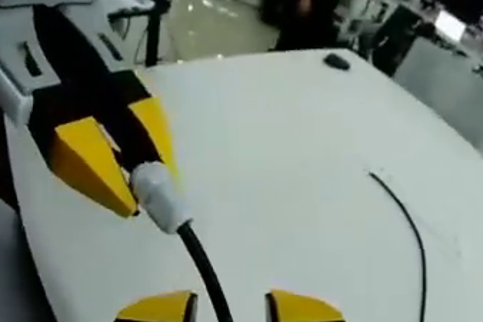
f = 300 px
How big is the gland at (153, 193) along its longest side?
1.3 inches.
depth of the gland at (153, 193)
4.8 inches.
